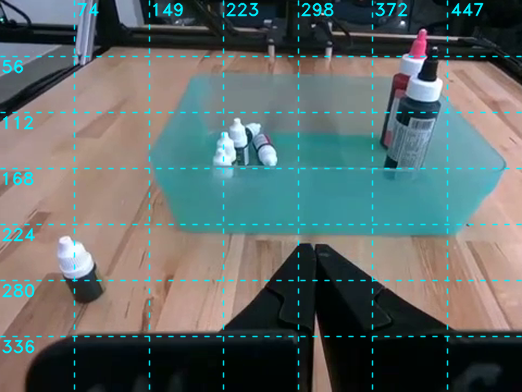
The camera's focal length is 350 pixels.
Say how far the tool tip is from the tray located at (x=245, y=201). about 156 mm
